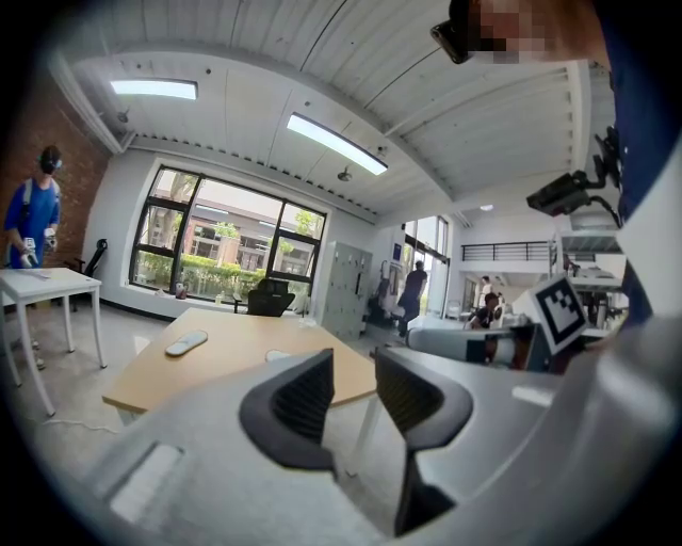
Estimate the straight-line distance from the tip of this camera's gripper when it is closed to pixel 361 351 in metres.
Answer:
2.707

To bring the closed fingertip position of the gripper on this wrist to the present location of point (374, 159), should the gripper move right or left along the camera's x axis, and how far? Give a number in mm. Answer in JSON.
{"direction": "right", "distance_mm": 272}

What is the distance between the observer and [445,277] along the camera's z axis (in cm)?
455.2

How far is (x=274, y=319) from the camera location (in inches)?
46.29

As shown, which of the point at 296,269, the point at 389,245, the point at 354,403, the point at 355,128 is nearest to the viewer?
the point at 354,403

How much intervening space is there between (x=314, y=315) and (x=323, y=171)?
2515 mm

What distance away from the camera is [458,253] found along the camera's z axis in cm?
459.7

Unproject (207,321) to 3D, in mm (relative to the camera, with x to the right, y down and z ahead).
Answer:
(-863, 321, 759)

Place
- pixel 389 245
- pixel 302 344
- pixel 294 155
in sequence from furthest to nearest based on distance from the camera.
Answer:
pixel 389 245
pixel 294 155
pixel 302 344

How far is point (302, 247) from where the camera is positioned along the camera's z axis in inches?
124.16

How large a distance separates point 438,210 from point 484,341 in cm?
279.8

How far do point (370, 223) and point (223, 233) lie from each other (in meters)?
3.050

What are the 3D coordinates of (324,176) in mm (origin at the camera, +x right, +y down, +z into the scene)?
(-404, -1590, 2475)

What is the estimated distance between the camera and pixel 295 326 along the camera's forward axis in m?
1.107

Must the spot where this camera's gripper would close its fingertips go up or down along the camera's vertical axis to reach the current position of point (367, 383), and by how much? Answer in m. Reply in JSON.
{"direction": "down", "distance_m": 0.392}

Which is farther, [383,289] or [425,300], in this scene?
[425,300]

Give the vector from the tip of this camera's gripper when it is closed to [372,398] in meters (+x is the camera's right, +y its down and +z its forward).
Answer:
(0.086, 0.448, 0.403)

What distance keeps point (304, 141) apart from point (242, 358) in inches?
93.07

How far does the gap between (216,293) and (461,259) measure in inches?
257.41

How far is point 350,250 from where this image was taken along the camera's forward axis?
2.865 meters

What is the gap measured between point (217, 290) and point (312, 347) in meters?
2.579

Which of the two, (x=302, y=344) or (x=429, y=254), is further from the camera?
(x=429, y=254)

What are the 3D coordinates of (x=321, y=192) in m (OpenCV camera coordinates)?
(-0.515, -1.477, 2.850)

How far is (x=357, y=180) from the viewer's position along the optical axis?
8.051 feet

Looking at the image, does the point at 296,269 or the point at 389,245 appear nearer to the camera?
the point at 296,269

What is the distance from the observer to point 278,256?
2.893 m

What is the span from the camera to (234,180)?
2.235 meters
